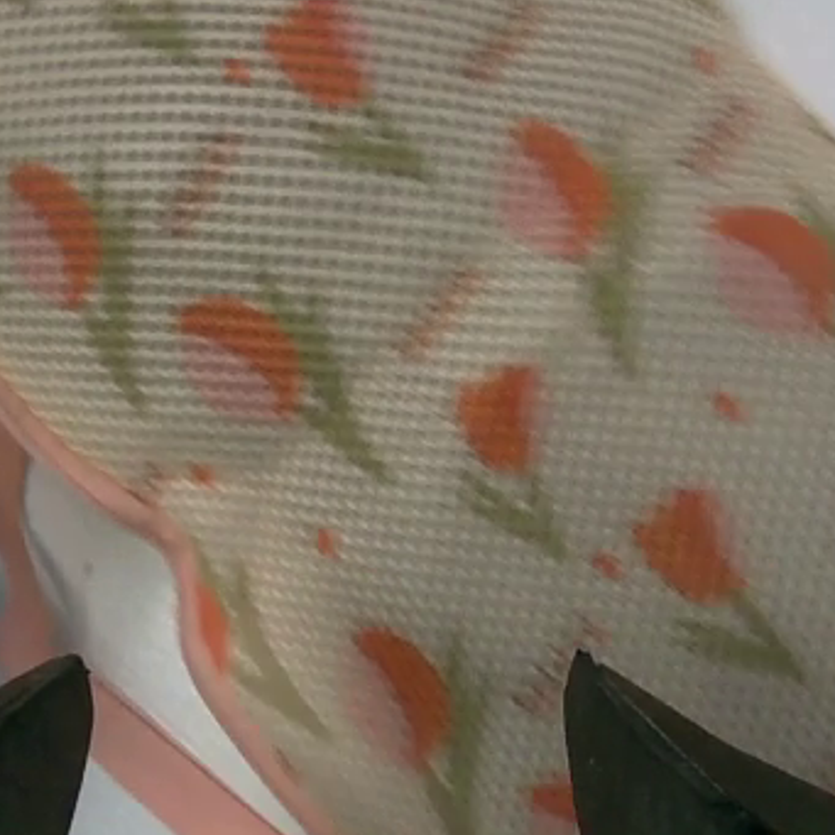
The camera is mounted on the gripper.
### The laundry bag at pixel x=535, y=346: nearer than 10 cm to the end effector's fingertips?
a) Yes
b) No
a

